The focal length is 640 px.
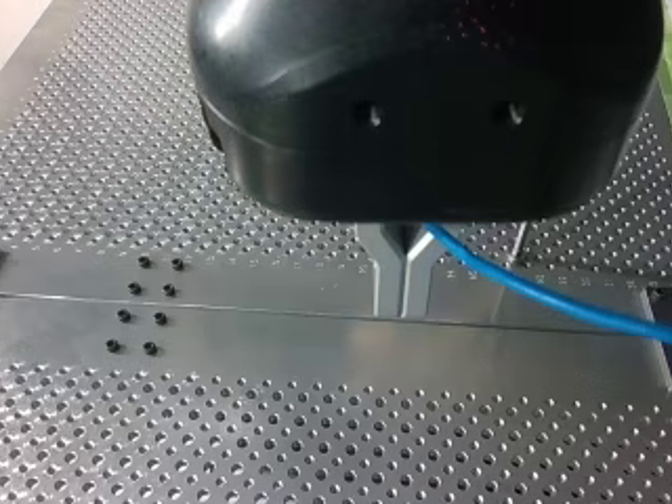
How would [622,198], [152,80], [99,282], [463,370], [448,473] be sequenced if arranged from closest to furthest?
[448,473] < [463,370] < [99,282] < [622,198] < [152,80]

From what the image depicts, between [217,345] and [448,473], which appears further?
[217,345]

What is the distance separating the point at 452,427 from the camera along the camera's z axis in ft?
1.552

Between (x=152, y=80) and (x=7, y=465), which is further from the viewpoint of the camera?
(x=152, y=80)

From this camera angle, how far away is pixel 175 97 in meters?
0.751

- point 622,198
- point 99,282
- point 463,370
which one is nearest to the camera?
point 463,370

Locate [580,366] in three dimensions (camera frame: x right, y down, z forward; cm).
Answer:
(19.7, 9.2, 50.8)

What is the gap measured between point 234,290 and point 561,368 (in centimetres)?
28.3

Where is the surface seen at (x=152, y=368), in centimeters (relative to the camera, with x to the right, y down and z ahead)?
(-14.6, 9.3, 50.9)

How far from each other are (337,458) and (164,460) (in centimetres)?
12.3

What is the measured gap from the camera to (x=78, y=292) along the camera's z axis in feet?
1.836

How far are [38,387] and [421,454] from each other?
11.68 inches

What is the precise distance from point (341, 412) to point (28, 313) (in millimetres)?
278

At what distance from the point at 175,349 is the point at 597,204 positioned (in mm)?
427

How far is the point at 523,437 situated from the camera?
1.532ft

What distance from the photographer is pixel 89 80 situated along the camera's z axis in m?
0.774

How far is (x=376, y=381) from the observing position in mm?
500

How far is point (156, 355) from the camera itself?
51.6cm

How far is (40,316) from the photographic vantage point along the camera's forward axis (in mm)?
544

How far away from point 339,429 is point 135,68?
53.6cm

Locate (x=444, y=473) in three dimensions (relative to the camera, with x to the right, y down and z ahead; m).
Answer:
(0.077, 0.158, 0.449)

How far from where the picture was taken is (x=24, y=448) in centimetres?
46.5

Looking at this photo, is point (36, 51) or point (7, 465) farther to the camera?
point (36, 51)
